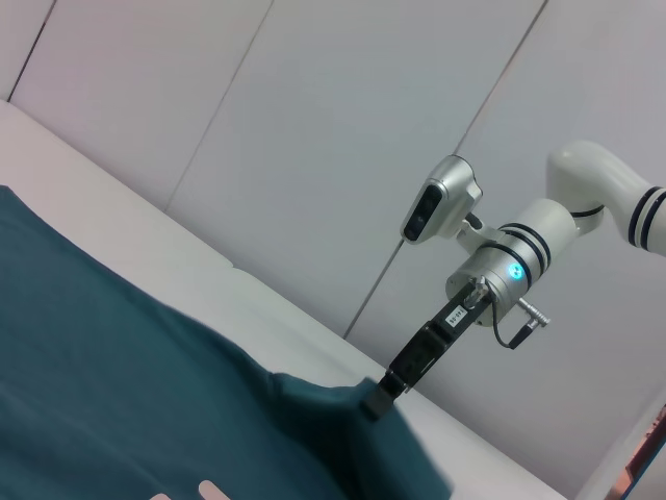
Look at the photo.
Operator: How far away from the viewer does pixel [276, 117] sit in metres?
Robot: 1.020m
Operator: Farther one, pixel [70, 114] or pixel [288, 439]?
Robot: Pixel [70, 114]
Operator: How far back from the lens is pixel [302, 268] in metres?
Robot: 1.003m
